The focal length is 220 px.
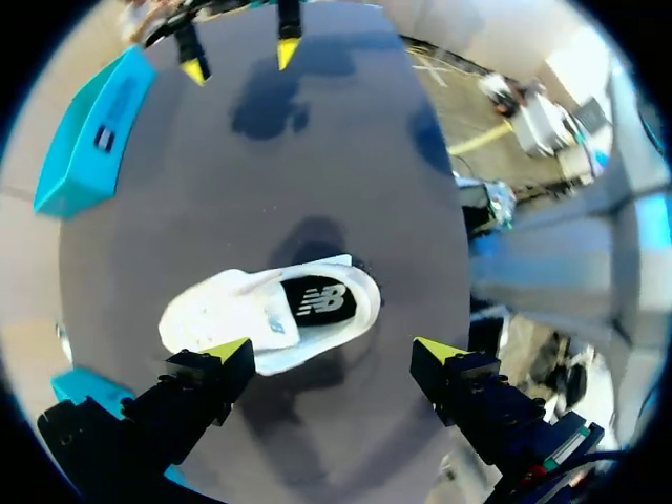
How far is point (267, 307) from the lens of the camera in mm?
194

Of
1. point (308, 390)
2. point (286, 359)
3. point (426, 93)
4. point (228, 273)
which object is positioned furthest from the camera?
point (426, 93)

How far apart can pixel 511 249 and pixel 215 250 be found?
0.702 metres

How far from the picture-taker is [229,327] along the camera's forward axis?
0.644ft

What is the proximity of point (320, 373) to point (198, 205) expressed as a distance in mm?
304

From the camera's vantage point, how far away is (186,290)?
0.273m

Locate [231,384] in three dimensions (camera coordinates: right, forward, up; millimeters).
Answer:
(-44, 77, -55)

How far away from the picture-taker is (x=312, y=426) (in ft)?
0.914

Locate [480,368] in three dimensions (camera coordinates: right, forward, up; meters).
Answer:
(0.054, 0.061, -0.041)

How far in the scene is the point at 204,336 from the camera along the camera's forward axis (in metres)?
0.199

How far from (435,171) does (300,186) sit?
0.217 m

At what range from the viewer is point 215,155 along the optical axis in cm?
28.7

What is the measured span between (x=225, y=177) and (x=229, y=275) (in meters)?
0.151

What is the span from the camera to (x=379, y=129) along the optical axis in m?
0.314

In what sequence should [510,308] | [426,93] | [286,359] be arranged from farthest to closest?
1. [510,308]
2. [426,93]
3. [286,359]

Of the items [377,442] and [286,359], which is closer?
[286,359]

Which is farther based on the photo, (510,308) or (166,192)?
(510,308)

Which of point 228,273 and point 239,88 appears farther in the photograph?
point 239,88

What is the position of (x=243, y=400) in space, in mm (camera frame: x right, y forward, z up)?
(-141, 271, -222)

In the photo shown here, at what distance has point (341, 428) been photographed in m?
0.282

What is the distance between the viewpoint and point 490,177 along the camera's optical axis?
1.194m

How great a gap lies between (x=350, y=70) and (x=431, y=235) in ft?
1.146

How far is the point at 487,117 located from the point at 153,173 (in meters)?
2.151
